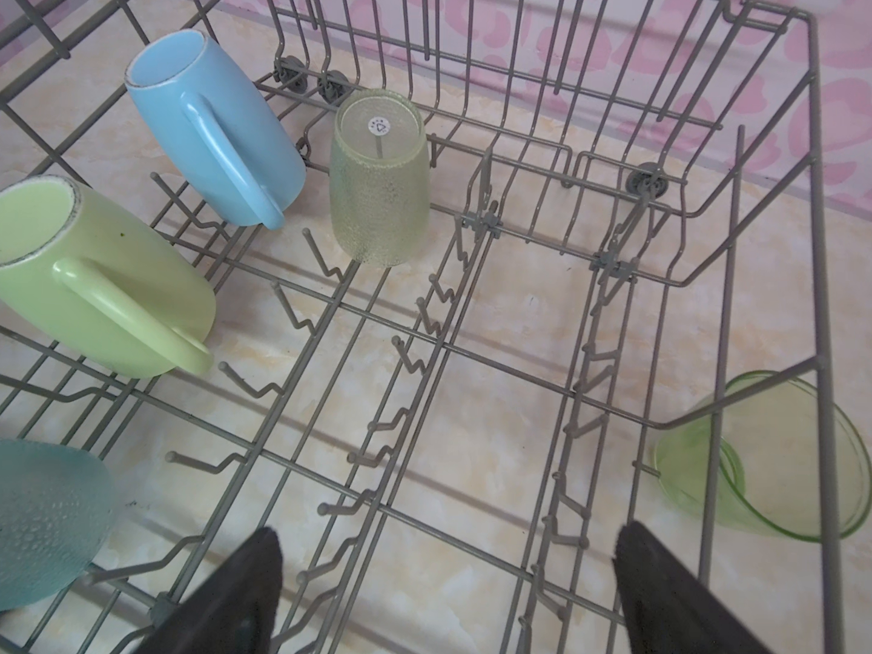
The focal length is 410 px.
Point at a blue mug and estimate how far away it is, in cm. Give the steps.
Position in the image: (212, 122)
Opposite edges: (175, 163), (264, 100)
Span in pixels = sqrt((264 - 175)^2 + (163 - 100)^2) = 109 px
Physical span: about 7.3 cm
Depth = focal length * physical span / span in pixels = 410 * 7.3 / 109 = 27.5 cm
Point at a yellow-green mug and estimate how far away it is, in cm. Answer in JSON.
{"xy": [91, 275], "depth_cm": 20.4}
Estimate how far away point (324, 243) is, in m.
0.37
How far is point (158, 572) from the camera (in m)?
0.26
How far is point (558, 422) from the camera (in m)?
0.30
